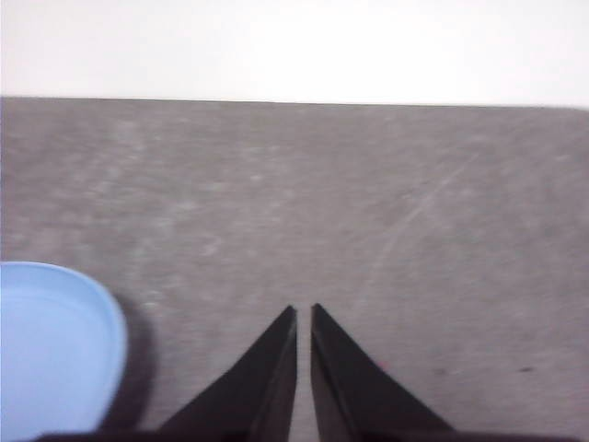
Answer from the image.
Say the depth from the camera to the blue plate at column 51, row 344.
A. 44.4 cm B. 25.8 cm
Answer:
B
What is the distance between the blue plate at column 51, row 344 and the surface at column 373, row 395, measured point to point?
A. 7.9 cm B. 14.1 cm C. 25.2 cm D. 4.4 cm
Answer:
C
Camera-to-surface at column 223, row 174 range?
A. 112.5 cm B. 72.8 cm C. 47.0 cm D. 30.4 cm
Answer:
C
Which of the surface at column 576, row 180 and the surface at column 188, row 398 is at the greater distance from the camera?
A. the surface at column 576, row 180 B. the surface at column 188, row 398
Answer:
A
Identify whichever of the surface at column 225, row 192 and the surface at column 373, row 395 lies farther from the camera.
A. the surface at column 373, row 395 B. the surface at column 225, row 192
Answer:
B
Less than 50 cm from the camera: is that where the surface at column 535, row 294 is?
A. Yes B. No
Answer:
A
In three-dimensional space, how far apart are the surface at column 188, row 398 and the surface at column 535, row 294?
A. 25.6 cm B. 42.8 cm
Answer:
A
